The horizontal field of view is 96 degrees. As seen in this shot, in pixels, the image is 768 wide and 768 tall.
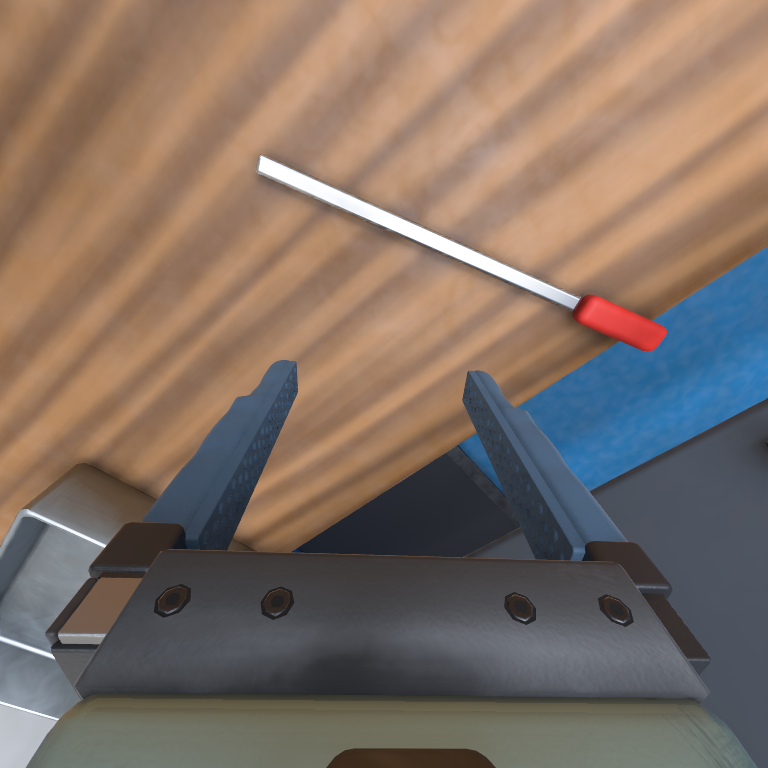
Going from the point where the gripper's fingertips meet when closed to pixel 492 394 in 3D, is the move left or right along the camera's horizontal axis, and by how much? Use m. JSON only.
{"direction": "right", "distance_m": 0.046}

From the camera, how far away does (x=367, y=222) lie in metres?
0.298

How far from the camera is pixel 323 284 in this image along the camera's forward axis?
329 mm

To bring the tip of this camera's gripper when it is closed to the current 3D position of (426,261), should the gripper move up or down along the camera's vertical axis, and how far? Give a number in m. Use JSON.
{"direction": "up", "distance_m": 0.112}

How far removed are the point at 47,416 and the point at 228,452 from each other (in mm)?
456

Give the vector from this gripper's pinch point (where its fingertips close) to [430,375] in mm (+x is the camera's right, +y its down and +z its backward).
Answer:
(51, -8, -203)

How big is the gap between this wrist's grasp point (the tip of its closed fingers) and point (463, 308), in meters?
0.201

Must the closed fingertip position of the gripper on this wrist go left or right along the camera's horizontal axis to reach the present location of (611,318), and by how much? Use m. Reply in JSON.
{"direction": "right", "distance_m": 0.211}

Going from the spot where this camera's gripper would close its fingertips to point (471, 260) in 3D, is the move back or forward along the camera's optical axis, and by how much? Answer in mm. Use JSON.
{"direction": "forward", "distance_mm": 141}

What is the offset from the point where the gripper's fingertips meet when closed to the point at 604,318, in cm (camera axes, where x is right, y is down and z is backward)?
(20.5, -5.9, -15.1)

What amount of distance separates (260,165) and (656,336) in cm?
38.3

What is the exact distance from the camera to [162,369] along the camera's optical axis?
0.370 meters

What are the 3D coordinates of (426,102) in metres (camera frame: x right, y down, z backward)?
(0.033, -0.217, -0.266)

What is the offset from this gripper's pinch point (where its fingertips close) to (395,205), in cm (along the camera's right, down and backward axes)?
(1.1, -15.3, -13.0)

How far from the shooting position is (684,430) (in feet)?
4.650

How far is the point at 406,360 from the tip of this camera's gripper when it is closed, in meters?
0.198

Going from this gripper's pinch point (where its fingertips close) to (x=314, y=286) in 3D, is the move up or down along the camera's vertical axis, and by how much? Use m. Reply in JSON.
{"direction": "up", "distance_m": 0.092}

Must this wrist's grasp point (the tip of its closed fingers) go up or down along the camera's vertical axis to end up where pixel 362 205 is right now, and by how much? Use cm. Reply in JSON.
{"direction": "up", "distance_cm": 14.8}

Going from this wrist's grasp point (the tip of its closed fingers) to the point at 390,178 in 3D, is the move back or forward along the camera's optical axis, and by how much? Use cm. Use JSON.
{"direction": "forward", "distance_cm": 12.1}
